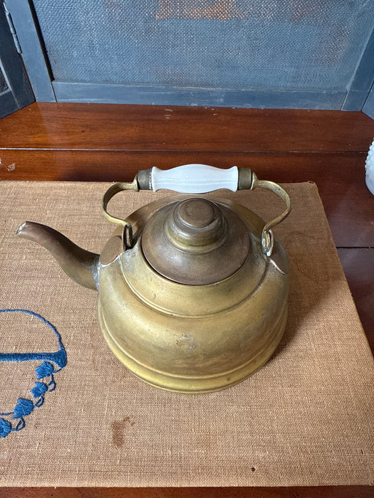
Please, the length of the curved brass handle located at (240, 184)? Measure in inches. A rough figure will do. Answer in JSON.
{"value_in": 6}
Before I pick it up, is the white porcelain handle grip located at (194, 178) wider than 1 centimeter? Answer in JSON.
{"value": true}
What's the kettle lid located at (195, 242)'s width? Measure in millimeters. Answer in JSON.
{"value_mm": 87}
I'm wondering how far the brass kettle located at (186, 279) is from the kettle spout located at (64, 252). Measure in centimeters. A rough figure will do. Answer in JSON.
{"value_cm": 13}
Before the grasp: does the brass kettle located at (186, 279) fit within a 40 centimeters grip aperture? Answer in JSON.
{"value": true}
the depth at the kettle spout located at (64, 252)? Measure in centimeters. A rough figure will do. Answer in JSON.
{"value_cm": 50}
